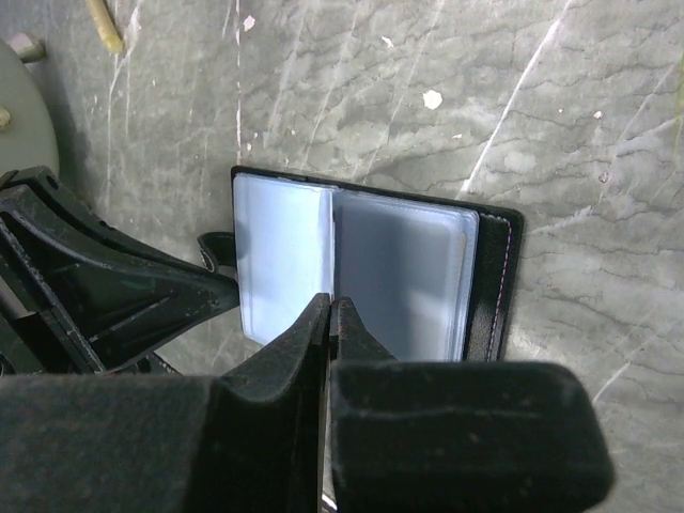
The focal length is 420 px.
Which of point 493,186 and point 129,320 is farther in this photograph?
point 129,320

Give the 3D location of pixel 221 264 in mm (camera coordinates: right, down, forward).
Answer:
(-74, 6, 243)

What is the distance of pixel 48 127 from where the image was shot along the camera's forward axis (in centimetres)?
36.5

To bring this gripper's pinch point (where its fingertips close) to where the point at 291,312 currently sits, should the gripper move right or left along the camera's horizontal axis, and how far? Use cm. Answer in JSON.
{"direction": "left", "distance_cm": 2.8}

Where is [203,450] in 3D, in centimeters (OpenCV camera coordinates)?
(-1.2, 1.6, 3.3)

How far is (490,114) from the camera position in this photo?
0.465ft

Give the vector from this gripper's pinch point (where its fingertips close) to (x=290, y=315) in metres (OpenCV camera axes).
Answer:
(-0.029, 0.016, 0.073)

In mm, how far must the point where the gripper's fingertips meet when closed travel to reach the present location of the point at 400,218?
42

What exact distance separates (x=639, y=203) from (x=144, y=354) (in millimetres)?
232

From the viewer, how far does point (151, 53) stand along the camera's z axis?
27.1cm

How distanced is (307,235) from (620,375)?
136 mm

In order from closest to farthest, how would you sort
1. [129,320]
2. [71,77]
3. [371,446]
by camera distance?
[371,446]
[129,320]
[71,77]

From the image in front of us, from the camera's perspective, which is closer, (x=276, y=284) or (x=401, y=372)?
(x=401, y=372)

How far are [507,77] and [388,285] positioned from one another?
0.089 meters

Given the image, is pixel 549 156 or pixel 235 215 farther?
pixel 235 215

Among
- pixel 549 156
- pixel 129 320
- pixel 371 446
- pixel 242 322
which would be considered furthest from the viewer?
pixel 242 322

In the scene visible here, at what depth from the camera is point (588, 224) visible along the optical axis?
0.425ft

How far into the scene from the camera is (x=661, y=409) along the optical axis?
0.418ft

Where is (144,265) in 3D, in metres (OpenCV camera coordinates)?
(-0.104, 0.006, 0.212)

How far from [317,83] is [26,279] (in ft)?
0.502

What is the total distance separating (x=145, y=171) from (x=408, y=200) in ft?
0.752

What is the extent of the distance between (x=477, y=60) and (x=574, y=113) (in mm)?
37

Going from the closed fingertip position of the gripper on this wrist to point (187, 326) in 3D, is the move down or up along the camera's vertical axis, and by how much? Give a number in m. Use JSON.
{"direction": "down", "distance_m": 0.024}

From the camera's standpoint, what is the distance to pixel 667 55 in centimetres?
10.9

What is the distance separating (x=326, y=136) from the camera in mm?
190

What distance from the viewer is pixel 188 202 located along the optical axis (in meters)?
0.280

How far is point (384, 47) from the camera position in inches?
6.38
